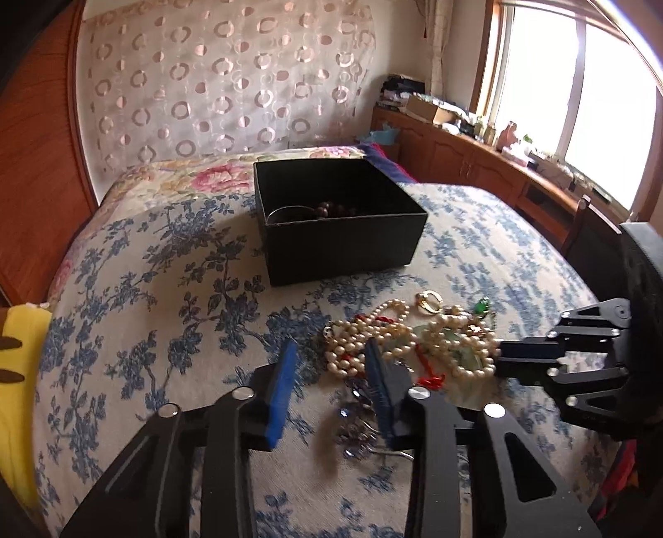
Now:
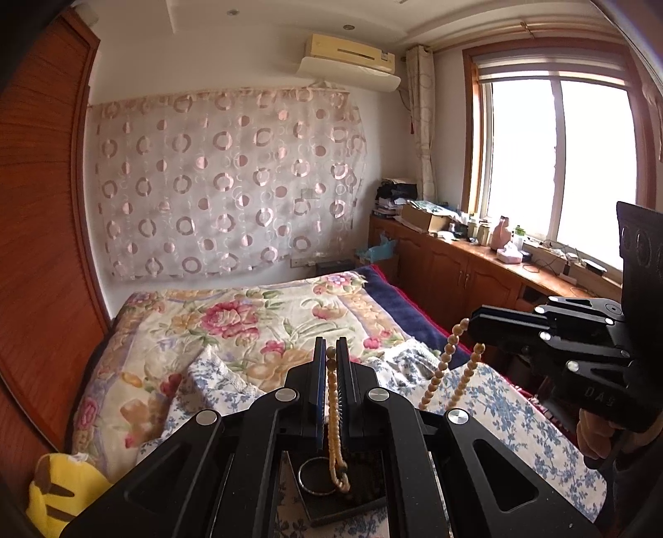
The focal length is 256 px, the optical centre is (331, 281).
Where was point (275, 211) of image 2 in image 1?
[275, 93]
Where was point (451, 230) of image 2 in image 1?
[456, 125]
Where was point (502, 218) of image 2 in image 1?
[510, 123]
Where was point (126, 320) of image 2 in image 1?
[114, 193]
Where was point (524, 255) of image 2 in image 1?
[530, 161]
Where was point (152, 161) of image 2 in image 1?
[149, 54]
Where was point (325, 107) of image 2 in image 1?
[334, 2]
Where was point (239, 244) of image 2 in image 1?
[236, 125]
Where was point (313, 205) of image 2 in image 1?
[314, 90]
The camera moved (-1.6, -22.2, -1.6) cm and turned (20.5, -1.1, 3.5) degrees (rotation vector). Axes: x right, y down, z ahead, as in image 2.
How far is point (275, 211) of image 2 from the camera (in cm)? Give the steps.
In image 1: (275, 93)
Lens distortion: too large to triangulate
Depth ≈ 197.0 cm
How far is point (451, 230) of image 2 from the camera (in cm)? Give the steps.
In image 1: (456, 125)
Lens distortion: too large to triangulate
Depth ≈ 171.7 cm
